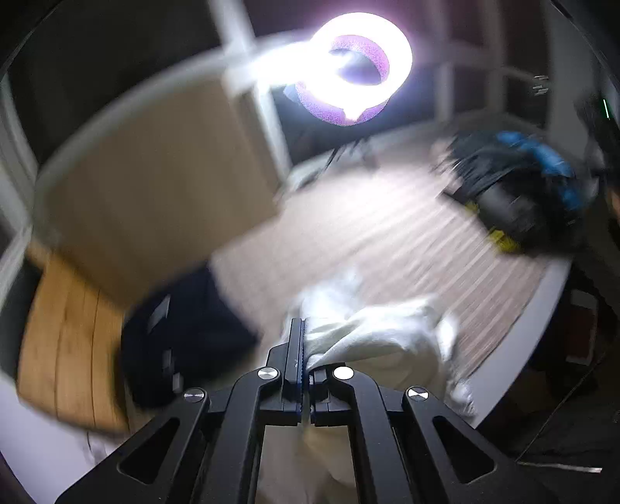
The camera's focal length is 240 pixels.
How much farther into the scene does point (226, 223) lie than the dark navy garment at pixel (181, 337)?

About 0.206 m

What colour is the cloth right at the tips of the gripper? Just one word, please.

White

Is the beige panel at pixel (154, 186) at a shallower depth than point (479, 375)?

No

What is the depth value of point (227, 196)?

About 0.494 m

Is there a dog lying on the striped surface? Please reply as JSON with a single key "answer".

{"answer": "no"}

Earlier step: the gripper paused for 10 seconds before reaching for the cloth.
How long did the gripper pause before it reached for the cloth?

It paused for 10 seconds.

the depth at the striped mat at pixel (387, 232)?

About 0.475 m

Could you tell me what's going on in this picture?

A black gripper is at a piece of cloth over a striped surface, with a folded dark garment to the left, a pile of clothes at the right and a glowing ring light behind.

